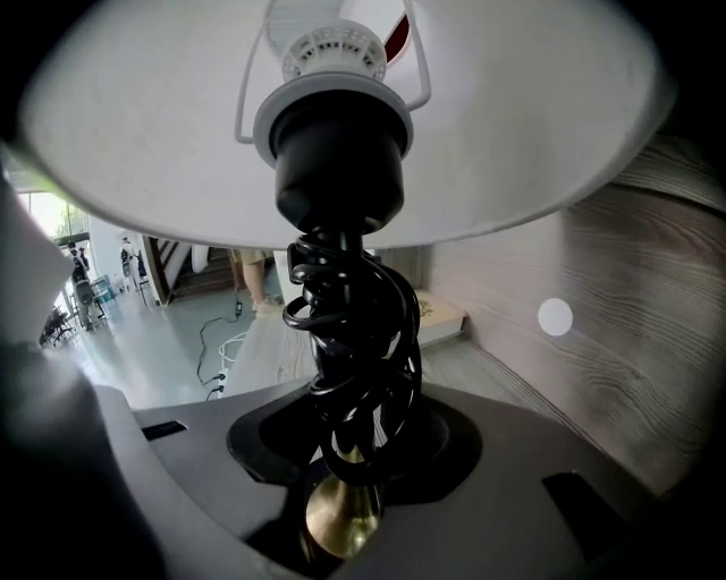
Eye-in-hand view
Depth to pixel (486, 298), please. (Unit: cm) Leave out the unit. 27.2
Is the distance from the camera to pixel (472, 341) smaller than the distance from the camera to pixel (430, 266)? Yes
distance pixel (503, 364) and pixel (486, 298)
(Unit: cm) Leave out the unit. 12.2
At what distance from the camera does pixel (503, 364) appear? (Unit: cm) Leave out the unit. 23.6
In this picture, how far from the camera is pixel (237, 295)? (Unit: cm) Leave out the unit. 193.3
What is the distance between the camera and pixel (294, 343)? (Unit: cm) Leave out the unit. 33.5
Estimate the true distance between pixel (472, 341) and pixel (237, 295). (Unit: cm) Leave out the unit. 246.2
What's the camera's distance to pixel (234, 292)? (Unit: cm) Leave out the unit. 202.0
